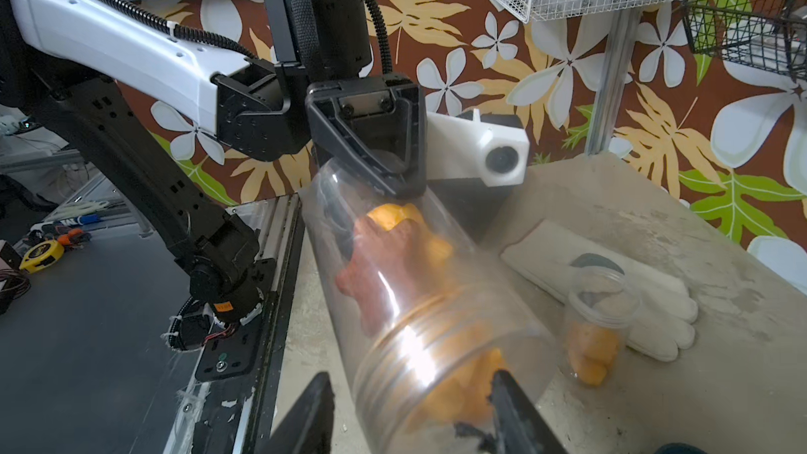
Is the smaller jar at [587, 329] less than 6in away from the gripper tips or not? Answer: No.
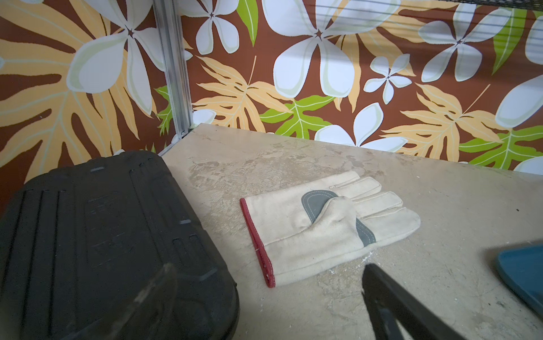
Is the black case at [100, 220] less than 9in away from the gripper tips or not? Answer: Yes.
